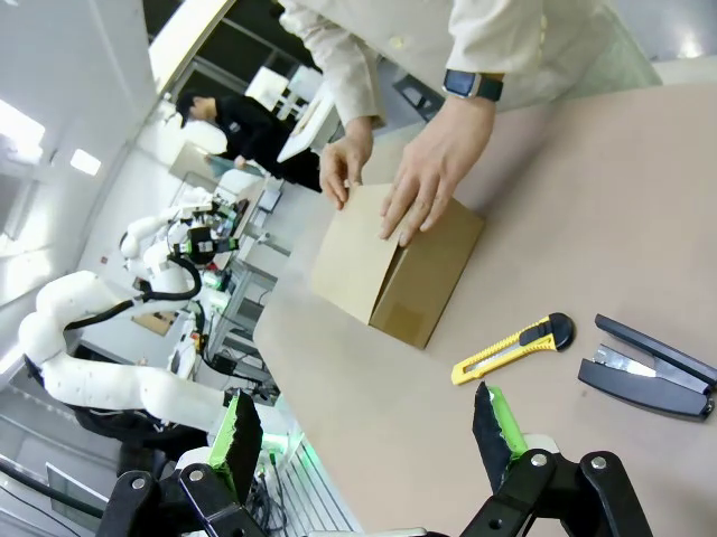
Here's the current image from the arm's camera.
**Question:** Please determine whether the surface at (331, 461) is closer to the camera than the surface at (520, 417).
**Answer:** No.

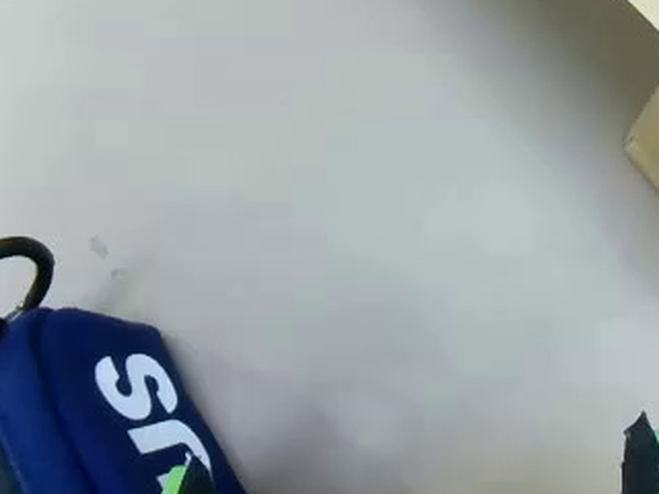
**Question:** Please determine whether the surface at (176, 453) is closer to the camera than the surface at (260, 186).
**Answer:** Yes.

